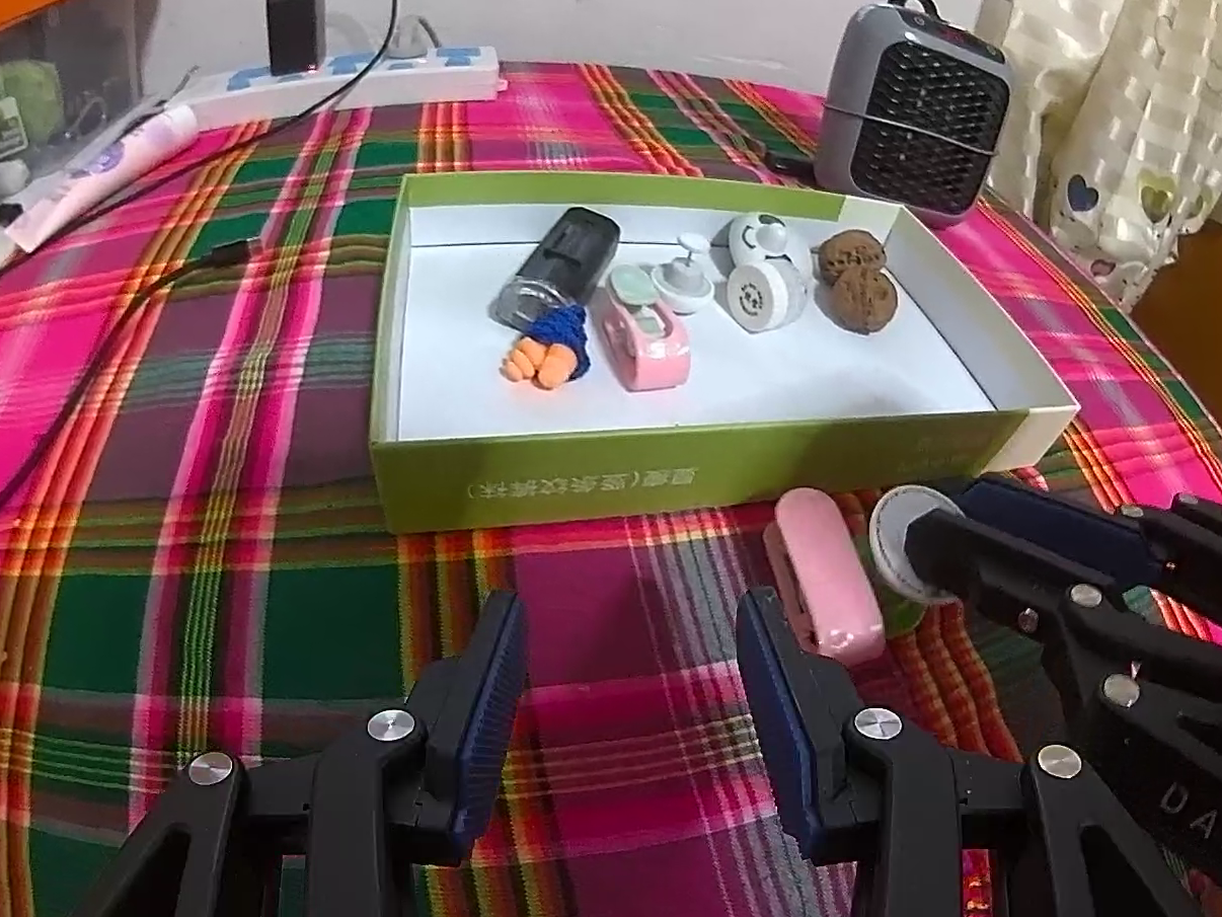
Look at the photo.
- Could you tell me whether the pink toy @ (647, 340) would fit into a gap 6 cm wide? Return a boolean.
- true
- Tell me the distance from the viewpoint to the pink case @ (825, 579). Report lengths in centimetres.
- Approximately 14.5 cm.
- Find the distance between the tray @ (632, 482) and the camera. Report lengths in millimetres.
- Roughly 158 mm.
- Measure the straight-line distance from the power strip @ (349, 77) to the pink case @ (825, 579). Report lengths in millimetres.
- Around 421 mm.
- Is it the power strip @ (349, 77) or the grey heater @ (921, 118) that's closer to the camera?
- The grey heater, by the look of it.
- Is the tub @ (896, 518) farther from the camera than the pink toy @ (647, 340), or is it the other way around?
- The pink toy is farther.
